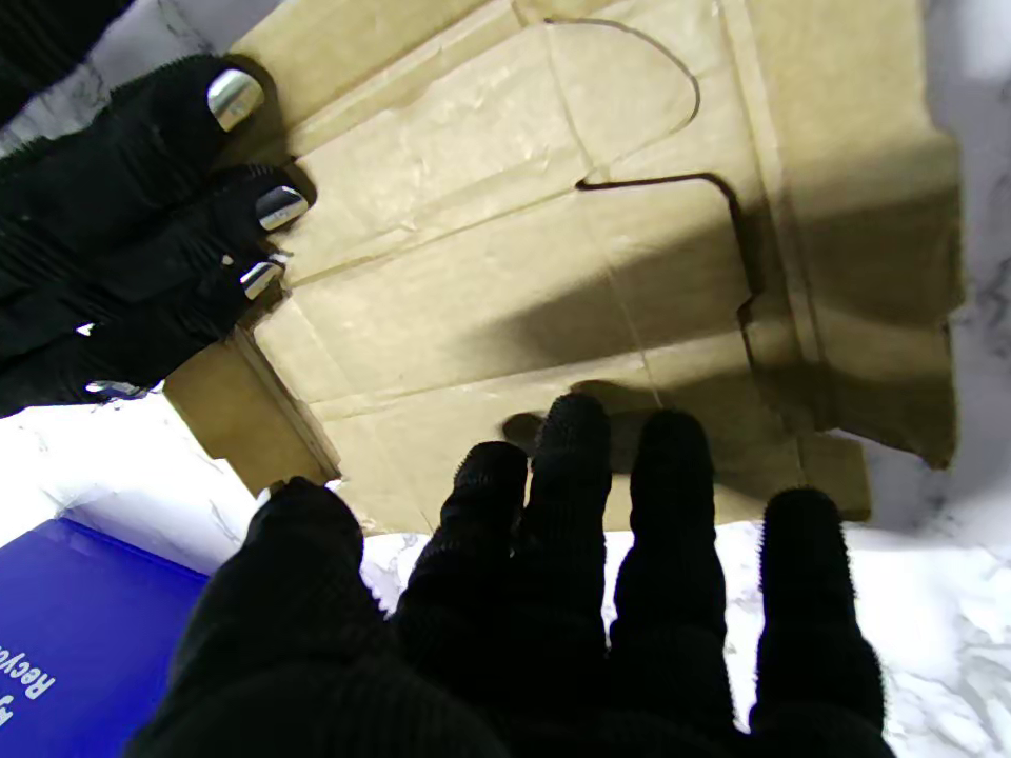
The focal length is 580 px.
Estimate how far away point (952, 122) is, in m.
0.098
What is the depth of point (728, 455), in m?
0.141
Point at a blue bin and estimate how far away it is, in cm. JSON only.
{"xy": [21, 659], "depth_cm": 28.7}
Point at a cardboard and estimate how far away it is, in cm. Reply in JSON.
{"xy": [634, 214], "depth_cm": 11.5}
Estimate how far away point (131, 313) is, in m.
0.145
